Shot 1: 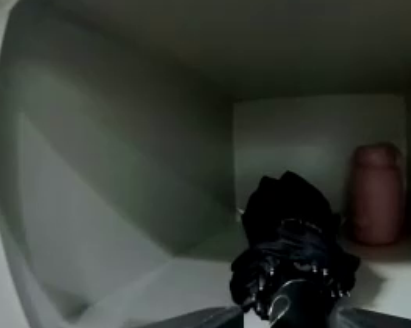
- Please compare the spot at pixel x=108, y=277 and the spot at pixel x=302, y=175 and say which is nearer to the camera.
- the spot at pixel x=108, y=277
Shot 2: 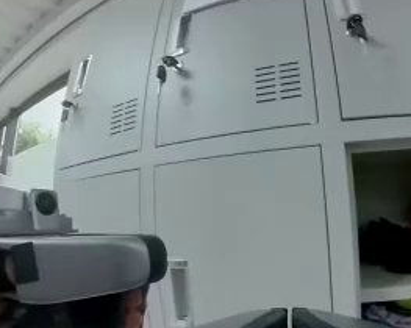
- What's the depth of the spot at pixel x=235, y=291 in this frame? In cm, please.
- about 29.9 centimetres
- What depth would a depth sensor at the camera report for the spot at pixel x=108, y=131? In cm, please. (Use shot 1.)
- about 23.2 centimetres
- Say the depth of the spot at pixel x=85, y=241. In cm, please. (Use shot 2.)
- about 11.6 centimetres
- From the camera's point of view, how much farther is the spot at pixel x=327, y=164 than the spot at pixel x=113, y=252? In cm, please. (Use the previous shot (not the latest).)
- about 11.8 centimetres
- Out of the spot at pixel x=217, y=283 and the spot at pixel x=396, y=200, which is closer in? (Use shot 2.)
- the spot at pixel x=217, y=283
